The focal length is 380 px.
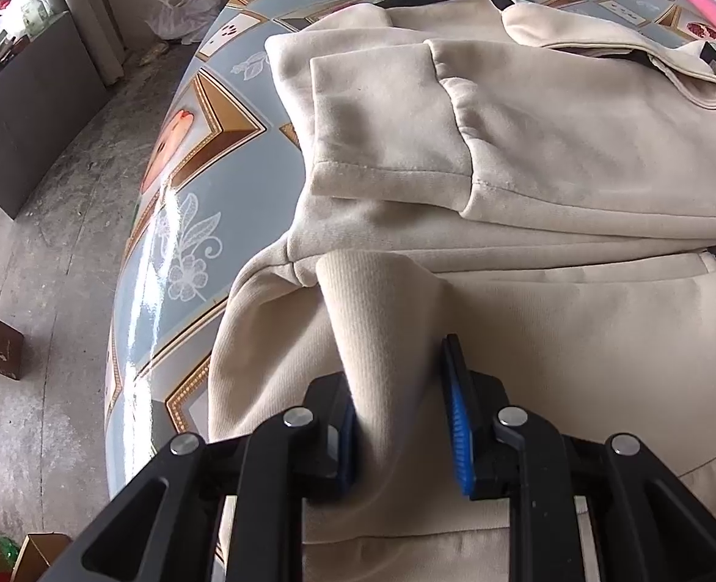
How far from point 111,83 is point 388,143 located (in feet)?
4.768

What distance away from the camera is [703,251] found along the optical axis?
0.133 metres

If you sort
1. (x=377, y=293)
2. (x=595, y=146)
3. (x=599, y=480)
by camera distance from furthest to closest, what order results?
(x=595, y=146) → (x=377, y=293) → (x=599, y=480)

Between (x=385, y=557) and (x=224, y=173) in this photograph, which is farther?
(x=224, y=173)

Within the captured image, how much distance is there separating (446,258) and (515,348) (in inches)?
1.63

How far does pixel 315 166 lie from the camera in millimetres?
135

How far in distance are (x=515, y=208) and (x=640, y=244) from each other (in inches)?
2.60

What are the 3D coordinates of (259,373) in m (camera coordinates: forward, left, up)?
(0.132, 0.036, -0.030)

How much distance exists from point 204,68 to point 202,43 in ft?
0.279

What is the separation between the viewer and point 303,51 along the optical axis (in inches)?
7.93

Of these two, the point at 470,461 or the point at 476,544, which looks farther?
the point at 476,544

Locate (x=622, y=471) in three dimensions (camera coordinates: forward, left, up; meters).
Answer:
(0.054, -0.050, -0.038)

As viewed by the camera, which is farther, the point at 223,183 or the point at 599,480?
the point at 223,183

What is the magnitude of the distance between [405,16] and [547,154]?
0.538 feet

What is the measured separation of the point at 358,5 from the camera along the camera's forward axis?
0.725ft

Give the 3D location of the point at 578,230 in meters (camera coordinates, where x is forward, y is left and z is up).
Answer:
(0.136, -0.092, 0.024)

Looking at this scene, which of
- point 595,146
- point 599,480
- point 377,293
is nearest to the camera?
point 599,480

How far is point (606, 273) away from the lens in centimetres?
13.2

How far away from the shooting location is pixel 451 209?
0.144 metres

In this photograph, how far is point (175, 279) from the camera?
16.2 cm

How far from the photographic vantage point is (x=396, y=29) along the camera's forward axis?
0.205 m

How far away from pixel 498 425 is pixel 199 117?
0.786 ft

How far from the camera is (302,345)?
131 millimetres
